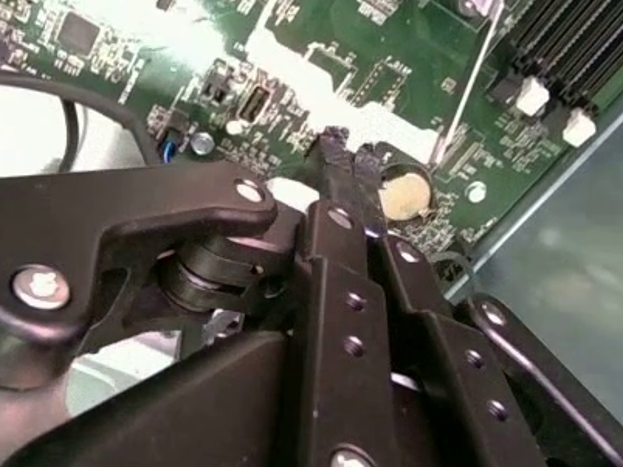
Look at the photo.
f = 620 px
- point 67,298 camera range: 7.0 cm
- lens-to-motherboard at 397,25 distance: 19.4 cm
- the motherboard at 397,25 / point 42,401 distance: 16.1 cm
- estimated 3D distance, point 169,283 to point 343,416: 5.0 cm
